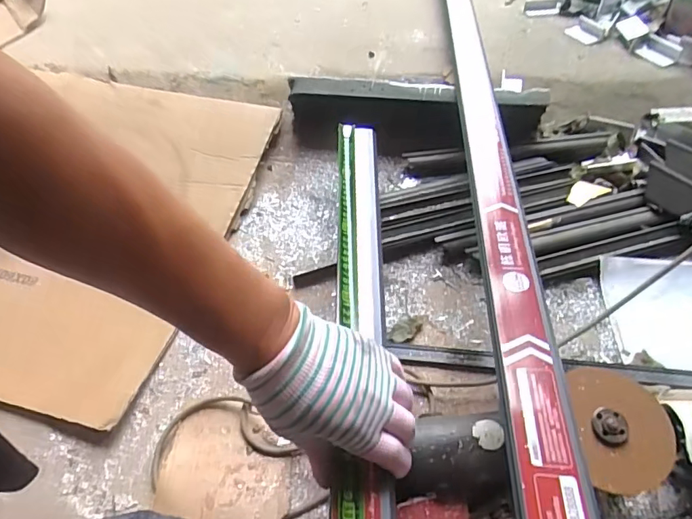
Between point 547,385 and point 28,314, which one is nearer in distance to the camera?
point 547,385

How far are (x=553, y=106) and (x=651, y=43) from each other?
0.730 feet

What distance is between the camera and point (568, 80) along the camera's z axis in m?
0.769

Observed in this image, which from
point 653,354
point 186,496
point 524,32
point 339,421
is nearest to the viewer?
point 339,421

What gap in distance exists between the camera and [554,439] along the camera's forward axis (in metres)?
0.333

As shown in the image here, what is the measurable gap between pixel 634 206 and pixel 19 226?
2.253 feet

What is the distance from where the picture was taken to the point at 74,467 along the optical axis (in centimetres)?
50.8

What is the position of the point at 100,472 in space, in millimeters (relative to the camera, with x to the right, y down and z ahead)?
(-251, 218, 505)

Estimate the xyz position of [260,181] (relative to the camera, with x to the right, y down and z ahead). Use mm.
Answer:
(-132, -121, 763)

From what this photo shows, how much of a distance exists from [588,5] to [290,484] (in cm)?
96.8

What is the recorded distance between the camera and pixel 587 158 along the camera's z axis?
0.720 m

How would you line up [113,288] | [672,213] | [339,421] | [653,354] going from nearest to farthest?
[113,288] → [339,421] → [653,354] → [672,213]

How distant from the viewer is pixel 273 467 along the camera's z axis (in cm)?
49.7

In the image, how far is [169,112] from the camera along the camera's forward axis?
2.663 ft

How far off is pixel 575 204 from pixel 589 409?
1.053 feet

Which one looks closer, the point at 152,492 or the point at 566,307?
the point at 152,492

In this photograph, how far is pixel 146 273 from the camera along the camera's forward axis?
0.306 metres

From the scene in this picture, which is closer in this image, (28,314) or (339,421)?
(339,421)

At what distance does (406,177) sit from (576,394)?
0.398 metres

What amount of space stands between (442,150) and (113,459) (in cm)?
58.1

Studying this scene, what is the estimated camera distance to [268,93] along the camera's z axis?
81.2 centimetres

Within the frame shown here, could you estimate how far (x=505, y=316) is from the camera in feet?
1.343

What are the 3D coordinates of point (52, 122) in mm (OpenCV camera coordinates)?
(-145, -68, 244)
